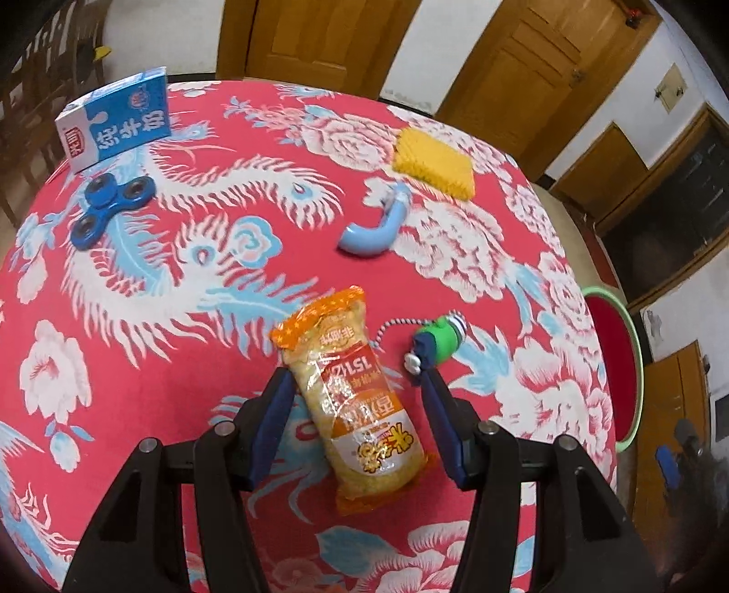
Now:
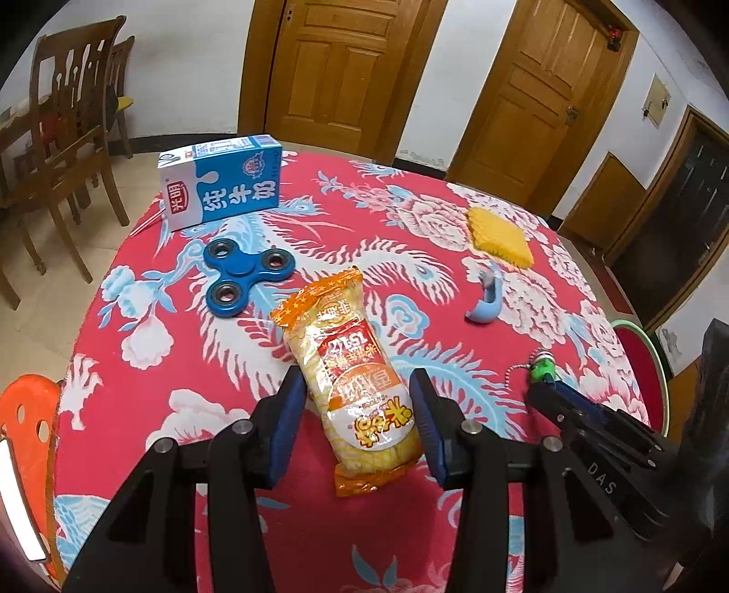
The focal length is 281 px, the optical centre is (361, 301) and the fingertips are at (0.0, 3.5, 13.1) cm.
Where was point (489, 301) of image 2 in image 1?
[379, 227]
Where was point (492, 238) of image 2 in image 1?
[415, 158]
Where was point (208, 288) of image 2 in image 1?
[75, 223]
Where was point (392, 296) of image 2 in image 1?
[245, 218]
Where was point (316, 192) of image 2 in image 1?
[217, 117]
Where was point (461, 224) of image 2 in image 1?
[385, 145]
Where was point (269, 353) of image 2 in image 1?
[104, 282]
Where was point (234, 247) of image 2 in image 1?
[110, 180]
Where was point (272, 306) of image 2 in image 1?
[120, 235]
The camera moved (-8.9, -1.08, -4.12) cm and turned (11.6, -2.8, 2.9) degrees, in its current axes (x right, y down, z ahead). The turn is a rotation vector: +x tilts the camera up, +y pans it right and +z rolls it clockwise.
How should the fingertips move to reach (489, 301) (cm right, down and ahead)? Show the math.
Same point in image 1: (379, 227)
Lens distortion: too large to triangulate
Depth by eye ≈ 21.7 cm
Right of the camera ≈ 10.8 cm
Down from the camera ≈ 0.0 cm
From the fingertips = (right, down, depth) - fingertips = (10.8, 0.0, 21.7) - (0.0, 3.5, 13.1) = (10.8, -3.5, 8.6) cm
Would closing now pinch that exact spot? no
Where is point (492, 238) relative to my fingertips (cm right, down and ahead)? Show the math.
Same point in image 1: (415, 158)
Lens distortion: too large to triangulate
Depth by eye ≈ 27.9 cm
Right of the camera ≈ 14.5 cm
Down from the camera ≈ -7.0 cm
From the fingertips = (right, down, depth) - fingertips = (14.5, -7.0, 27.9) - (0.0, 3.5, 13.1) = (14.5, -10.5, 14.8) cm
Would closing now pinch that exact spot? no
